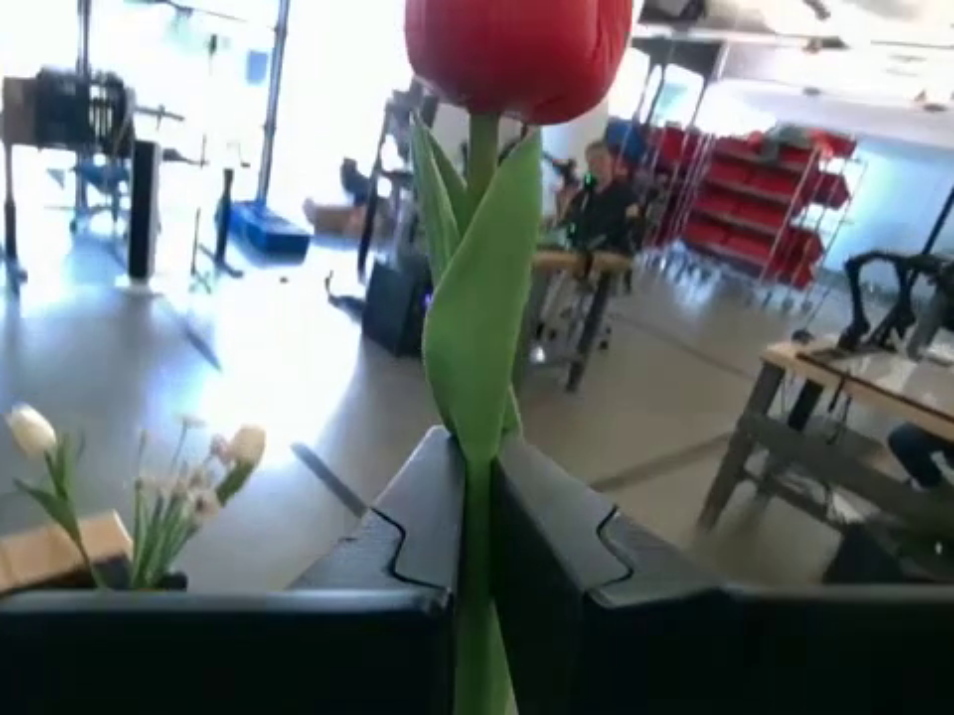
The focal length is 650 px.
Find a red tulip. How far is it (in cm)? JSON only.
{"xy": [489, 50], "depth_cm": 9.0}
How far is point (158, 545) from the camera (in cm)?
62.7
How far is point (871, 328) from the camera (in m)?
2.634
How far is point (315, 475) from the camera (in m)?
2.545
